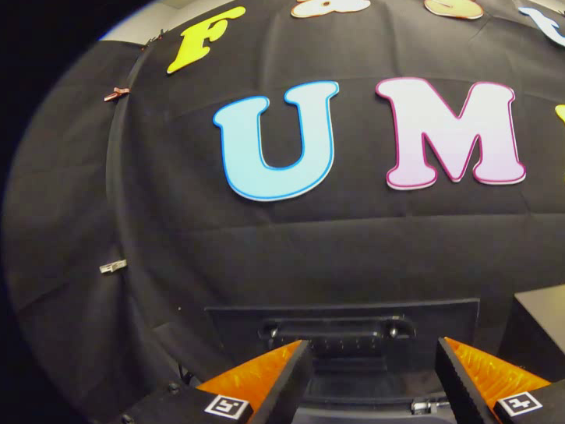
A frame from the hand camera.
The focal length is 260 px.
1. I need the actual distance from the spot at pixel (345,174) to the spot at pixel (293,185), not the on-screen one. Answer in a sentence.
The Euclidean distance from the spot at pixel (345,174) to the spot at pixel (293,185) measures 12.2 cm.
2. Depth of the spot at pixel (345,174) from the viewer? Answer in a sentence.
The distance from the camera to the spot at pixel (345,174) is 55.1 cm.
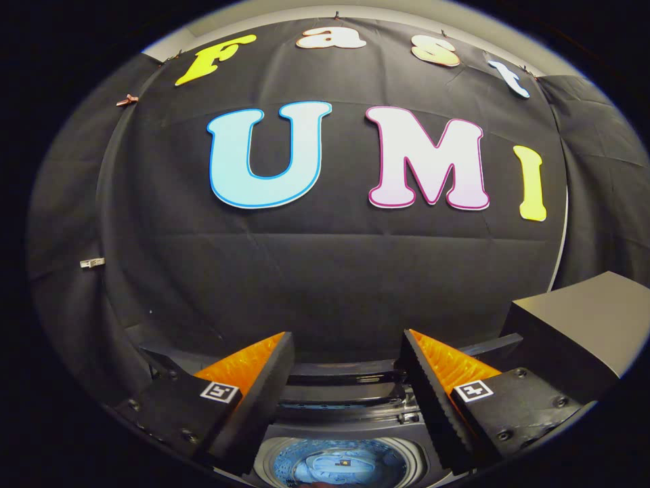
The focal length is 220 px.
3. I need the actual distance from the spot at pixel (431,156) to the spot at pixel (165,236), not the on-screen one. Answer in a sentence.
The Euclidean distance from the spot at pixel (431,156) to the spot at pixel (165,236) measures 75.1 cm.
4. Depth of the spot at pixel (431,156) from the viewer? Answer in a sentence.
The distance from the camera to the spot at pixel (431,156) is 47.6 cm.
